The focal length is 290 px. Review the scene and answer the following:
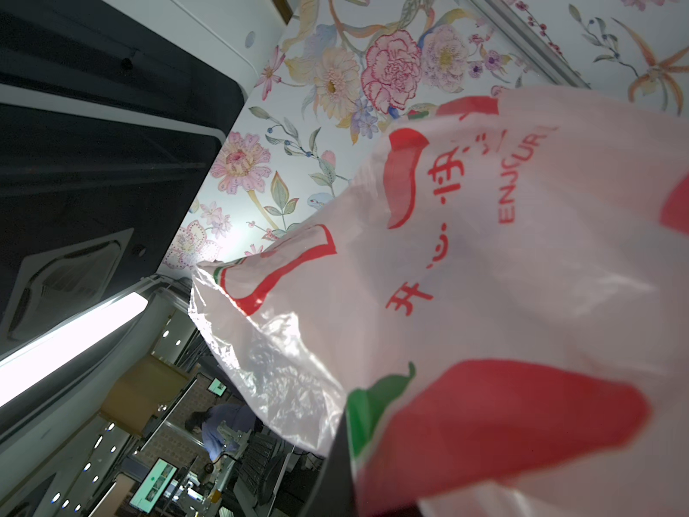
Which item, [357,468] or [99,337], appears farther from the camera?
[99,337]

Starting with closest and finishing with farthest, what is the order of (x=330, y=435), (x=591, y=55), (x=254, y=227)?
(x=330, y=435)
(x=591, y=55)
(x=254, y=227)

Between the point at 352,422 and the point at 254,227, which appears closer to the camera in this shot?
the point at 352,422

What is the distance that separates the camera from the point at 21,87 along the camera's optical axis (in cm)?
127.5

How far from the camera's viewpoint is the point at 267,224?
2.649ft

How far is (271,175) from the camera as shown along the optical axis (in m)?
0.77

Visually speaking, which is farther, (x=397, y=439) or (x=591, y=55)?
(x=591, y=55)

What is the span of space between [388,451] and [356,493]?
1.0 cm

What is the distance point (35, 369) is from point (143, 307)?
0.816 ft

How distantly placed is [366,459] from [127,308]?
83.5cm

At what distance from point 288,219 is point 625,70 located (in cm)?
80.1

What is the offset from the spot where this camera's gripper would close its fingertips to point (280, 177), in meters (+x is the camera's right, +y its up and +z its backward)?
(-0.172, 0.249, -0.672)

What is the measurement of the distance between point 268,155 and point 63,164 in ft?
7.13

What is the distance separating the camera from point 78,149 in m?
2.23

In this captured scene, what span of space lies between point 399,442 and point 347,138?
735 millimetres

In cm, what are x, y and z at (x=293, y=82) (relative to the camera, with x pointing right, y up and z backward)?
(-12.4, 40.4, -70.0)

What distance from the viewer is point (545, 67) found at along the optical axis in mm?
632

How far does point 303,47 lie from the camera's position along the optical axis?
677mm

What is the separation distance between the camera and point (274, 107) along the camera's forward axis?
28.35 inches

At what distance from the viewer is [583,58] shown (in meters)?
0.57

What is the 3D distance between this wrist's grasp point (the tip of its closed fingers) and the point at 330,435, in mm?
17

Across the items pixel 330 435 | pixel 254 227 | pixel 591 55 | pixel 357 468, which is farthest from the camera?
pixel 254 227

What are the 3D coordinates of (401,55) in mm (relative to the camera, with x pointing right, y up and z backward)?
(138, 454, -666)

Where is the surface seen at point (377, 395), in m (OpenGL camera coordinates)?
(0.009, -0.035, -0.080)

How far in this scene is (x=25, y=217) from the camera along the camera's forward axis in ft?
6.96

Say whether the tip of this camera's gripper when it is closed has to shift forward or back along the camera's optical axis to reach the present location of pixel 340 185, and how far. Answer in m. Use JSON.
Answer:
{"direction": "forward", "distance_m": 0.667}

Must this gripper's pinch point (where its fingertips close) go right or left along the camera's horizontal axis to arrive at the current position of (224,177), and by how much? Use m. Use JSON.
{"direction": "left", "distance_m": 0.323}
